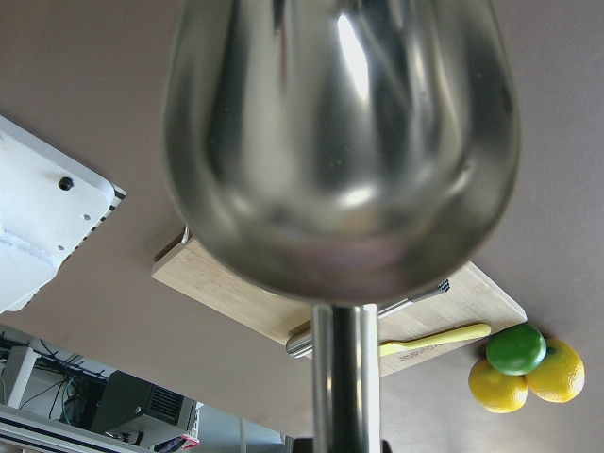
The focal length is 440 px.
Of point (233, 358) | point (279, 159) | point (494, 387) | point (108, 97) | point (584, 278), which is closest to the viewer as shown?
point (279, 159)

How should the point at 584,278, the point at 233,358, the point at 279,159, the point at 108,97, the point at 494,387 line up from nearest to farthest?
the point at 279,159 < the point at 108,97 < the point at 584,278 < the point at 494,387 < the point at 233,358

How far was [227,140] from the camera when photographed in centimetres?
10.3

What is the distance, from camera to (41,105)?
0.33m

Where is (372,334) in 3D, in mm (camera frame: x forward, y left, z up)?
(103, -16, -26)

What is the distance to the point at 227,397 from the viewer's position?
67.4cm

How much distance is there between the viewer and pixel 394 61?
0.383ft

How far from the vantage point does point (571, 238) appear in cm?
40.4

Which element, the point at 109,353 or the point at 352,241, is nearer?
the point at 352,241

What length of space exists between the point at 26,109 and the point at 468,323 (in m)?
0.46

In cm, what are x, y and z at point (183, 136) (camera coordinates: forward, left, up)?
(10.9, 3.0, 2.2)

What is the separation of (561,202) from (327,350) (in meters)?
0.35

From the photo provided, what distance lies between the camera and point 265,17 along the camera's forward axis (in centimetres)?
11.4

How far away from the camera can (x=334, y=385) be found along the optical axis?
10.0 cm

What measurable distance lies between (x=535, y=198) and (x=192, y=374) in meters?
0.50

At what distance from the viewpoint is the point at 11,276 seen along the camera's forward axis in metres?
0.40

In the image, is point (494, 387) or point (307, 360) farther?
point (307, 360)

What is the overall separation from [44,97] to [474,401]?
0.66 metres

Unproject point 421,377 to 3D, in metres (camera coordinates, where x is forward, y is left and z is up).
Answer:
(0.606, -0.164, -0.211)

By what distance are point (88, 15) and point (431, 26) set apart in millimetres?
248

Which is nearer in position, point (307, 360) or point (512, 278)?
point (512, 278)

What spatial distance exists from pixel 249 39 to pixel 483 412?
2.380ft

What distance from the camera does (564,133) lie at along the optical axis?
1.073ft
